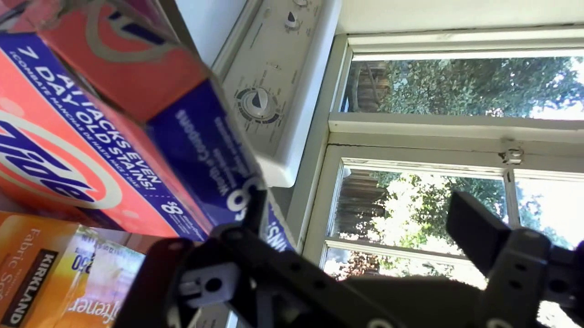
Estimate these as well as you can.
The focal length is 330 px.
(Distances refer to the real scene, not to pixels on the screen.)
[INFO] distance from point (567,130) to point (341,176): 23 inches
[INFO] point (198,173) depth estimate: 5 inches
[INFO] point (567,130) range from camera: 33 inches
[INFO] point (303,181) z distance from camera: 35 inches
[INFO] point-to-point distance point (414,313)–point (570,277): 3 inches
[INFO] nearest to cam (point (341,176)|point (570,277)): point (570,277)
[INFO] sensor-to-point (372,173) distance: 39 inches
